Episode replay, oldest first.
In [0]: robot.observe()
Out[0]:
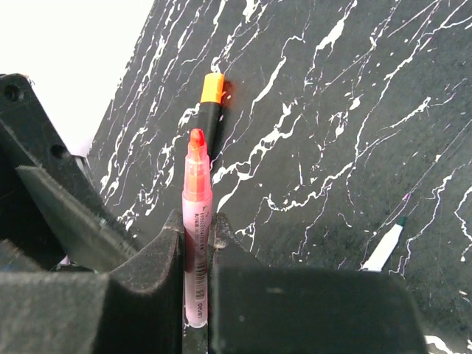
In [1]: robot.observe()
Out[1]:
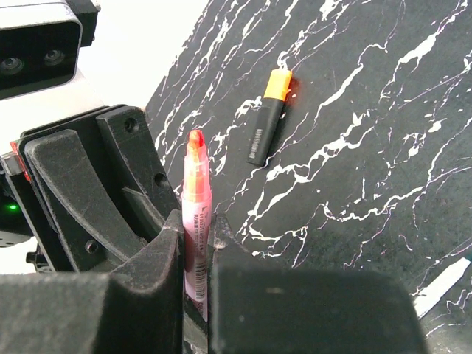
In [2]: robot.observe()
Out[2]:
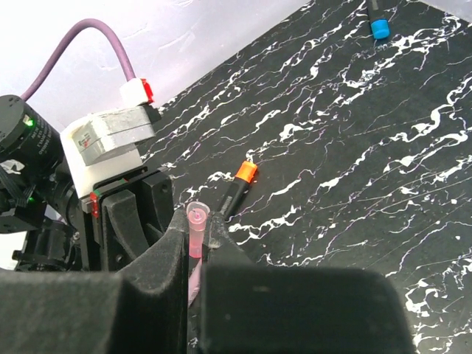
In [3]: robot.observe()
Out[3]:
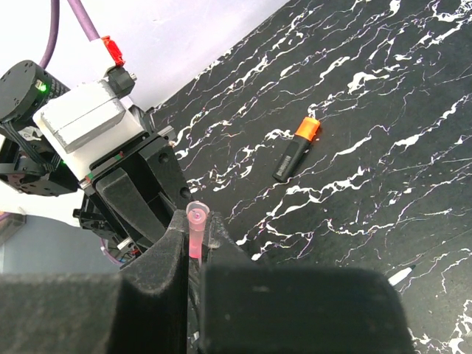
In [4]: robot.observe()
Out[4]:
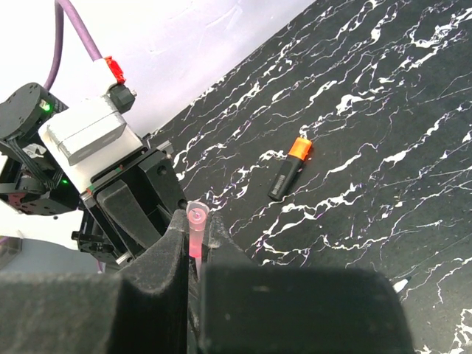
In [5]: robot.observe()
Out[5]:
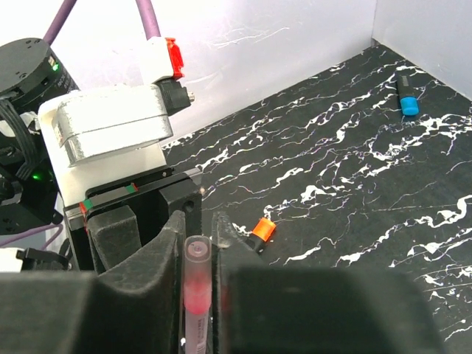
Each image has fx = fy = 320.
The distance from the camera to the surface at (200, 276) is 104 millimeters.
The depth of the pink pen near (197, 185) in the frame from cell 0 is 109 millimeters.
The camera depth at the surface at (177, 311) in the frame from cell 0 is 73 millimeters.
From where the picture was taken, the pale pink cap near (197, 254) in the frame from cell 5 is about 103 millimeters away.
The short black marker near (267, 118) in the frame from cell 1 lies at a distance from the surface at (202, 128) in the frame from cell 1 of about 133 millimeters.
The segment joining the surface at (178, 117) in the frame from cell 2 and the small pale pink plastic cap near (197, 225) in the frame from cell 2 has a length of 575 millimeters.
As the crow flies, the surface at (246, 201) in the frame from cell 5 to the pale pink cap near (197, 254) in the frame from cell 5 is 461 millimeters.
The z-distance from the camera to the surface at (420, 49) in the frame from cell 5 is 664 millimeters.
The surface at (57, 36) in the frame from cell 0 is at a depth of 519 millimeters.
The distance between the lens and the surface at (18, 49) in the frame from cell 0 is 498 millimeters.
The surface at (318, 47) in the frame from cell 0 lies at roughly 275 millimeters from the camera.
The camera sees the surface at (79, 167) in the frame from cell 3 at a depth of 212 millimeters.
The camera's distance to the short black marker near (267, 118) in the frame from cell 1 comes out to 344 millimeters.
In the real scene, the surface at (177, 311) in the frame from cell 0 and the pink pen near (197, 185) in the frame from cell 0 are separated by 46 millimeters, point to point.
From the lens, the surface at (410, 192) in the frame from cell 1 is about 239 millimeters away.
